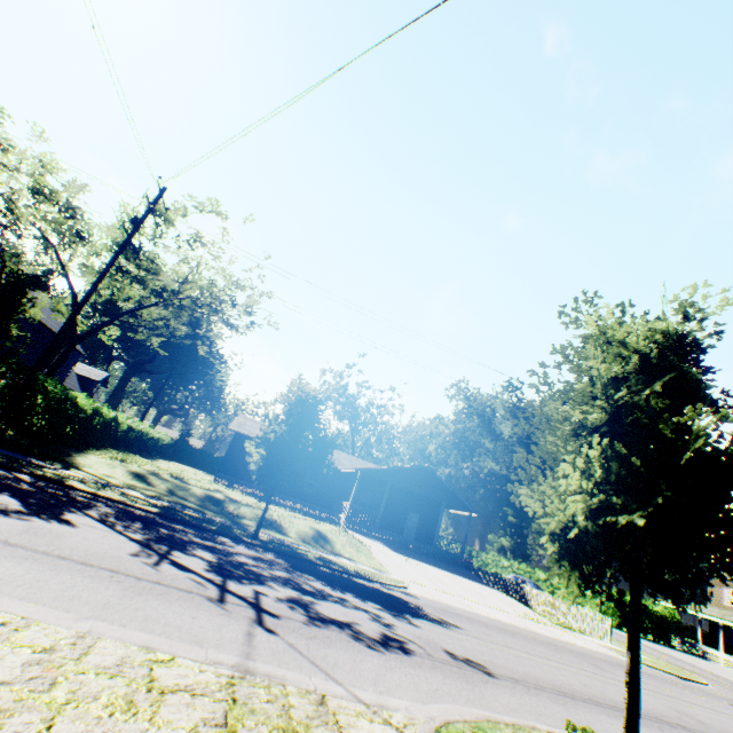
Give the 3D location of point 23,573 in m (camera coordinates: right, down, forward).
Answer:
(-4.46, 2.69, 4.76)

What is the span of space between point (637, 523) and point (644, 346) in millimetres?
3021

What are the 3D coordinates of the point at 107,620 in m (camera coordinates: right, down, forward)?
(-3.04, 2.98, 4.30)

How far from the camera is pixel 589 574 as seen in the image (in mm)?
5988

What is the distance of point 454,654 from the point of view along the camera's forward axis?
312 inches

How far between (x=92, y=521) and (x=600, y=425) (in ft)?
35.3

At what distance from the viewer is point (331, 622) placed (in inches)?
280

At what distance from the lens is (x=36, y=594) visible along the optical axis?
14.2 ft

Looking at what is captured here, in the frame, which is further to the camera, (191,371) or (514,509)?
(191,371)

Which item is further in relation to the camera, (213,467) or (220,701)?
(213,467)

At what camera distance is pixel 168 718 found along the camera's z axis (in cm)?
302

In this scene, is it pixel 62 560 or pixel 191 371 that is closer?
pixel 62 560

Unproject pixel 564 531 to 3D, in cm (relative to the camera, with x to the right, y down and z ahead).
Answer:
(313, 262, 581)

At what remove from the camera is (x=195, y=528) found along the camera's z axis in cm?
1206

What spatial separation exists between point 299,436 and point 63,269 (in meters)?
17.4

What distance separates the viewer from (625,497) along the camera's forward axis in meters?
4.89

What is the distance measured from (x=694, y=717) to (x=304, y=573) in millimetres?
11165

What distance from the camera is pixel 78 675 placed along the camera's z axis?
3166 millimetres

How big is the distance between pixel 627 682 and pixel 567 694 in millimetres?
4183

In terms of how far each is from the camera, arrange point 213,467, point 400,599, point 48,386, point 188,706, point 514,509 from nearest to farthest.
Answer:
1. point 188,706
2. point 400,599
3. point 48,386
4. point 213,467
5. point 514,509

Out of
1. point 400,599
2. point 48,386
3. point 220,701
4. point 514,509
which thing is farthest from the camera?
point 514,509

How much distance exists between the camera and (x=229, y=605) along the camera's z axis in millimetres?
6156

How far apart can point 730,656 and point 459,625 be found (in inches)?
1691
